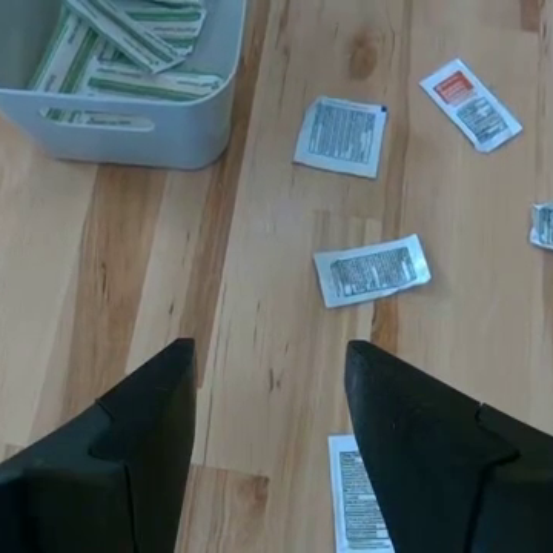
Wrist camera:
Before grasping the small white packet at (455, 89), should you move the gripper right? Write 1 for yes and 0 for no. -> 1
How much approach distance remains between the fingertips and the small white packet at (455, 89)? -> 23.9 cm
Per the end effector's camera, does it need to go up or down to point at the small white packet at (455, 89)? -> Up
